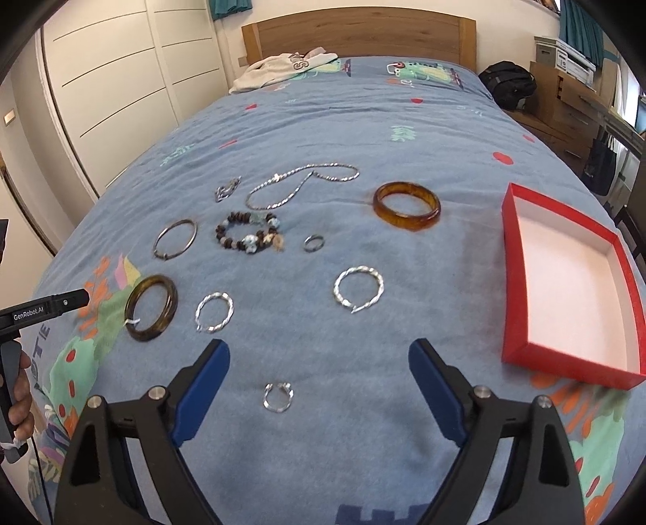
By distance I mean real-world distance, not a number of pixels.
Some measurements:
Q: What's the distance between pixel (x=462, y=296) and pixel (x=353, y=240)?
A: About 0.110 metres apart.
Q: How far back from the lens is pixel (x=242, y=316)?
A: Looks like 0.200 metres.
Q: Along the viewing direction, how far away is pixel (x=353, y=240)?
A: Estimated at 0.227 metres.
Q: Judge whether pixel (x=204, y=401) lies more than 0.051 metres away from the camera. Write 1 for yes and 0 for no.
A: 1
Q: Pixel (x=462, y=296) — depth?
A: Approximately 0.176 metres.
